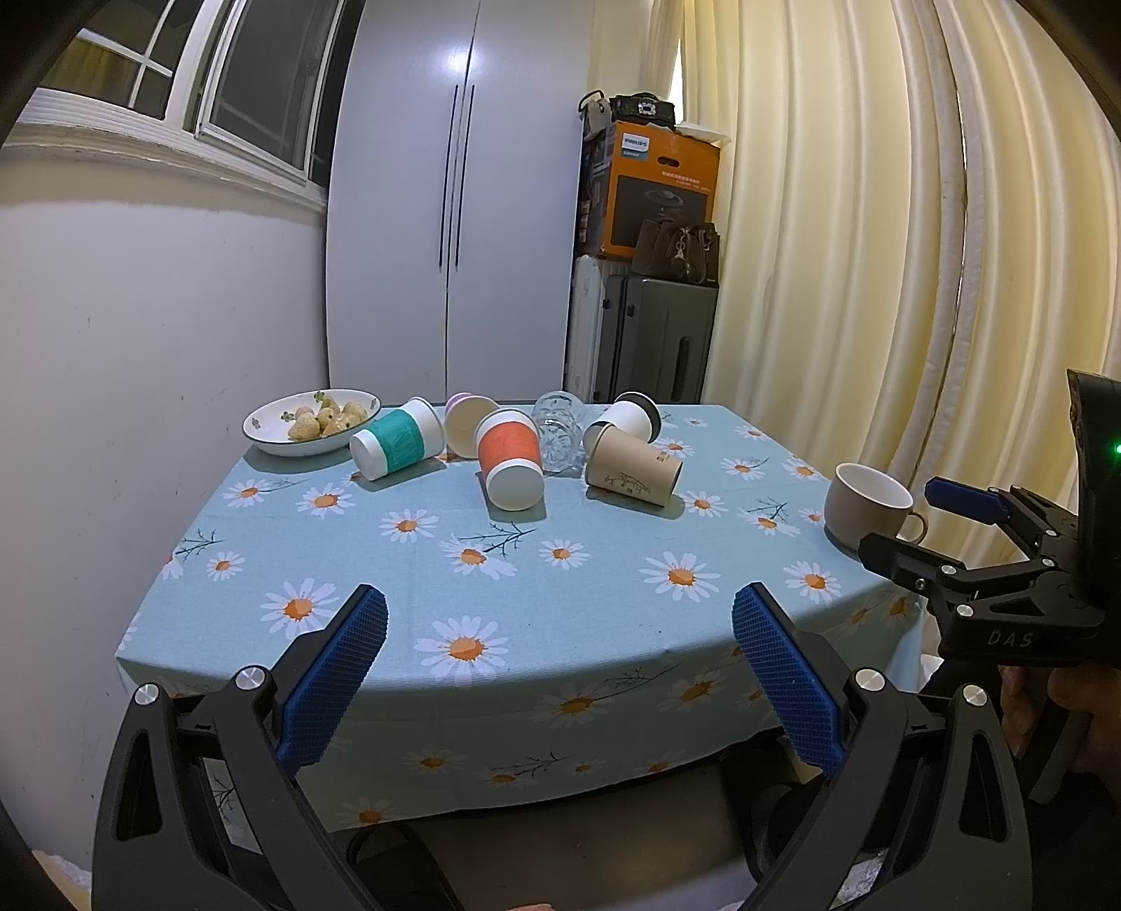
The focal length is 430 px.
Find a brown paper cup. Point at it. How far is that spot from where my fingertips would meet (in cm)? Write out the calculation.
Where the fingertips would meet: pixel (561, 582), depth ≈ 13.1 cm
Brown paper cup: pixel (628, 466), depth ≈ 42.7 cm
Ahead = object depth − fingertip depth = 42.7 − 13.1 = 29.6 cm
Right of the fingertips ≈ 6.6 cm
Down from the fingertips ≈ -3.8 cm
Distance = √(ahead² + right² + down²) = √(29.6² + 6.6² + (-3.8)²) = 30.6 cm
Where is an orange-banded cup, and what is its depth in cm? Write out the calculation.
Pixel: (508, 441)
Edge pixels: (480, 466), (539, 454)
Span in the image = √((539 − 480)² + (466 − 454)²) = 60 px
Actual span ≈ 5.9 cm
Distance = focal length × actual span / span in the image = 430 × 5.9 / 60 = 42.3 cm
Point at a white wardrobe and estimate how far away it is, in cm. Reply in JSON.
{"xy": [457, 144], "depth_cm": 129.1}
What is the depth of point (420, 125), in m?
1.214
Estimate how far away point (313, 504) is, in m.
0.389
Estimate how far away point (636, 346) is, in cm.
134.3
